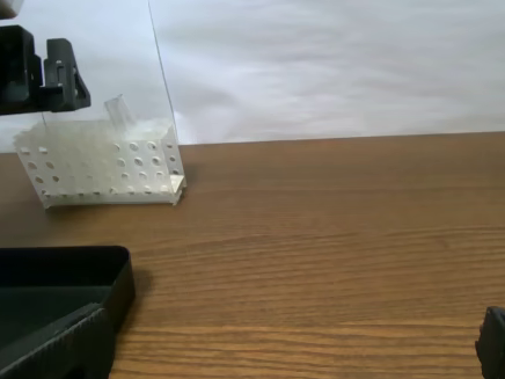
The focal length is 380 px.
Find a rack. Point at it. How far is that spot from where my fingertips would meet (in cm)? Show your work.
Where the fingertips would meet: pixel (295, 328), depth ~ 9.9 cm
Rack: pixel (100, 162), depth ~ 45.4 cm
Forward = object depth - fingertip depth = 45.4 - 9.9 = 35.5 cm
Right of the fingertips ~ -23.4 cm
Down from the fingertips ~ -9.0 cm
Distance = sqrt(forward**2 + right**2 + down**2) = sqrt(35.5**2 + (-23.4)**2 + (-9.0)**2) = 43.5 cm
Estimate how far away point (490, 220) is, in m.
0.412
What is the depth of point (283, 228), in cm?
42.0
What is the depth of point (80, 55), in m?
0.563
